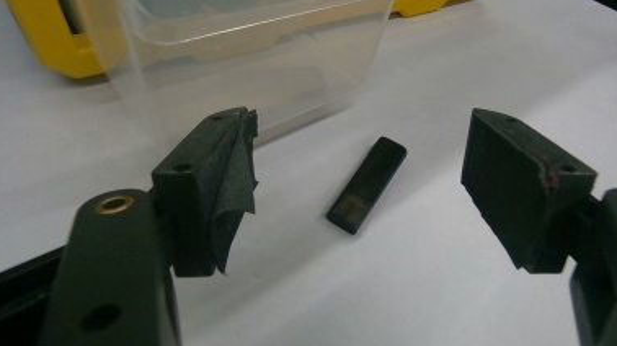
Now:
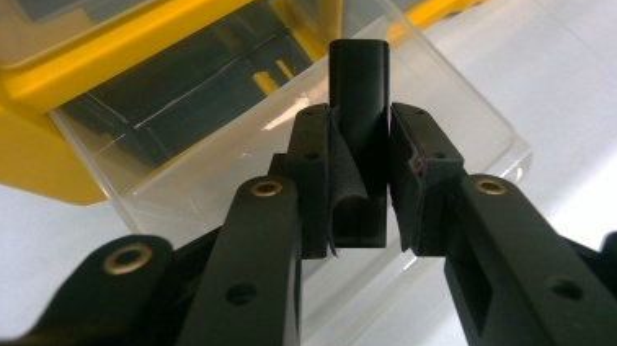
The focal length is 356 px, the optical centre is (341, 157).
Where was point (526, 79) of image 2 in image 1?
[445, 62]
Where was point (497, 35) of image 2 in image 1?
[419, 35]
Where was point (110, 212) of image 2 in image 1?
out of view
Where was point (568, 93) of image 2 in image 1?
[482, 76]
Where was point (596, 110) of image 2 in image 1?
[507, 89]
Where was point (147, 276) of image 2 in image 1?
on the gripper
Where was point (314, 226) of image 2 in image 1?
on the gripper
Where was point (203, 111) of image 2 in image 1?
hidden
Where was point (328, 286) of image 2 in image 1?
hidden
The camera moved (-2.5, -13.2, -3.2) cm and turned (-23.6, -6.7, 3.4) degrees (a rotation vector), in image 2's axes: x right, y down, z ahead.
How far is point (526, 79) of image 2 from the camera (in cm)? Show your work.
Same point in image 1: (445, 62)
Lens distortion: small
Without the rotation = (445, 62) rotated by (23.6, 6.7, -3.4) degrees = (512, -148)
Disparity in y = -148 - 79 = -227 px
Pixels from centre = -148 - 157 = -305 px
Depth = (focal length * move down - pixels from centre * move ahead) / disparity = (356 * (-13.2) - (-305) * (-3.2)) / (-227) = (-4699.2 - 976) / (-227) = -5675.2 / (-227) = 25.0 cm
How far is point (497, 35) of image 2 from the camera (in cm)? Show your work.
Same point in image 1: (419, 35)
Lens distortion: small
Without the rotation = (419, 35) rotated by (23.6, 6.7, -3.4) degrees = (480, -188)
Disparity in y = -188 - 35 = -223 px
Pixels from centre = -188 - 157 = -345 px
Depth = (focal length * move down - pixels from centre * move ahead) / disparity = (356 * (-13.2) - (-345) * (-3.2)) / (-223) = (-4699.2 - 1104) / (-223) = -5803.2 / (-223) = 26.0 cm
